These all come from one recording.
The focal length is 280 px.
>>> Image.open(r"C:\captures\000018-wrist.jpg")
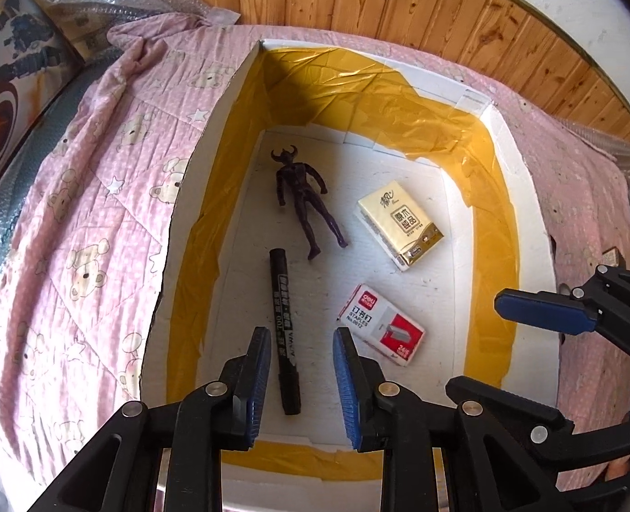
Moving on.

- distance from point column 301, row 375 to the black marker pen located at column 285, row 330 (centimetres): 4
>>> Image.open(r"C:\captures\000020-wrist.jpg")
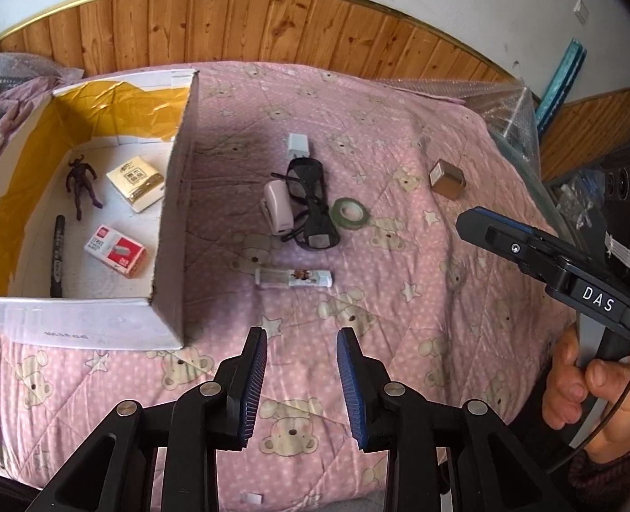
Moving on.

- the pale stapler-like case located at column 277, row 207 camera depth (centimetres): 30
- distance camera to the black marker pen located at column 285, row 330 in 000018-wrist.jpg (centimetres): 21
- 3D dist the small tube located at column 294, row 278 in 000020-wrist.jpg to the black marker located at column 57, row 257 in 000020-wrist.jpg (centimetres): 27
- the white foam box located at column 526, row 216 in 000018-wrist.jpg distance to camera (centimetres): 16
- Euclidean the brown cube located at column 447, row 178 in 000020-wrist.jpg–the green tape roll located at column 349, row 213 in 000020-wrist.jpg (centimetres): 20
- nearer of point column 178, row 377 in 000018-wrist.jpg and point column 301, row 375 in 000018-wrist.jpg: point column 178, row 377 in 000018-wrist.jpg
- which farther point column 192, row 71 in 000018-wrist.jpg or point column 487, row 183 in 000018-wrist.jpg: point column 192, row 71 in 000018-wrist.jpg
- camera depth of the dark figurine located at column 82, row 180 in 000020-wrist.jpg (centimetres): 27
